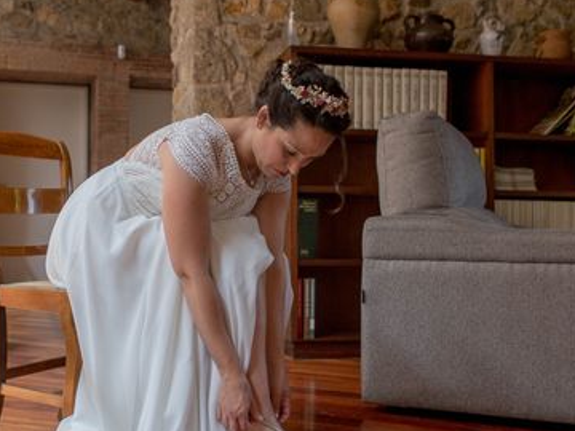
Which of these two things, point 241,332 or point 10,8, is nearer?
point 241,332

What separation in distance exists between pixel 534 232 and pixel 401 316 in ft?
1.57

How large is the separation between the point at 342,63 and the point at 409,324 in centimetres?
185

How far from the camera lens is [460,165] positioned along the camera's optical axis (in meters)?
2.81

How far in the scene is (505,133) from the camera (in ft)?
13.4

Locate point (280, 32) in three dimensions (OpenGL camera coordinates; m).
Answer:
(-0.04, 0.97, -4.17)

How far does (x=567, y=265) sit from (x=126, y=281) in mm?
1316

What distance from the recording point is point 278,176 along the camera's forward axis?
6.42ft

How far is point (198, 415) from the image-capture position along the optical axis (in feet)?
5.98

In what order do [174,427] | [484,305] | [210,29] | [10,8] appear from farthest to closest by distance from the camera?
1. [10,8]
2. [210,29]
3. [484,305]
4. [174,427]

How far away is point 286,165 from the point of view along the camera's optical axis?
1871 millimetres

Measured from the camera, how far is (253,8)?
4.12 metres

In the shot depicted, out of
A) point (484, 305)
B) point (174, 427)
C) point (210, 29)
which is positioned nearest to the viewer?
point (174, 427)

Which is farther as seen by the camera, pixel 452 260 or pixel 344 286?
pixel 344 286

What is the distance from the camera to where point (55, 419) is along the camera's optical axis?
2.42m

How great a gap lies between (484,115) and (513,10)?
837 millimetres

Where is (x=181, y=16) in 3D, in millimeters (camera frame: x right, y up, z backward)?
(-584, 1093, -4263)

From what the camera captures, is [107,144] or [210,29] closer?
[210,29]

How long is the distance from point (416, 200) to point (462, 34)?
6.85 ft

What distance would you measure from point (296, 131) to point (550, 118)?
9.39ft

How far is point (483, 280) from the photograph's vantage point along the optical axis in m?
2.47

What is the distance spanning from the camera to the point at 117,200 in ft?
6.39

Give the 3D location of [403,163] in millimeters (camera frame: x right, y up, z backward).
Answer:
(388, 177, -2721)
